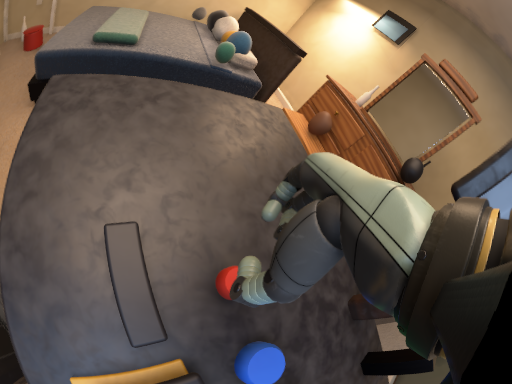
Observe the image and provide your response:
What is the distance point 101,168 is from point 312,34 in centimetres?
307.5

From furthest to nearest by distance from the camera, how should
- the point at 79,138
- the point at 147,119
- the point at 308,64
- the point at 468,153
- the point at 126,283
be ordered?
the point at 308,64 → the point at 468,153 → the point at 147,119 → the point at 79,138 → the point at 126,283

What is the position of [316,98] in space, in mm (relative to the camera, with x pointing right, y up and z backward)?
(519, 802, -1478)

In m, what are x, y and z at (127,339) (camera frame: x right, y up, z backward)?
(-0.154, -0.177, -0.148)

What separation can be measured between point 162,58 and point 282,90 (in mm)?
2024

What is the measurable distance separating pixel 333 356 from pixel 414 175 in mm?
1098

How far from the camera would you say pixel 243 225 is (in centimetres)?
32.9

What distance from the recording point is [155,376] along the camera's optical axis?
133 millimetres

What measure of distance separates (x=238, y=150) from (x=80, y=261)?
1.176 feet

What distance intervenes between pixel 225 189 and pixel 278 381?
35.4 cm

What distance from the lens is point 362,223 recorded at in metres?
0.068

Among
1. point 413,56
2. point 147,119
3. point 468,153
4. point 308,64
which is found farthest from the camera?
point 308,64

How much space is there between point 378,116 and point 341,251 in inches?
56.80

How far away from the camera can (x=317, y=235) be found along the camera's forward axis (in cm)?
8.7

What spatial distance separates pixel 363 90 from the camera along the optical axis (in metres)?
1.702

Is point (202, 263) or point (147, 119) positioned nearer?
point (202, 263)

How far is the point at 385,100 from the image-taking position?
1.056 meters

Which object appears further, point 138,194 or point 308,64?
point 308,64

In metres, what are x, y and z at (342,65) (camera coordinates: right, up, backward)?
(1.046, 1.529, -1.837)

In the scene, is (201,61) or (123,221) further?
(201,61)

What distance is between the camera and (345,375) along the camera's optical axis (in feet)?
0.863

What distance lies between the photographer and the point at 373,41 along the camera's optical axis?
4.766 ft

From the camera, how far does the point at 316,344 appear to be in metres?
0.278
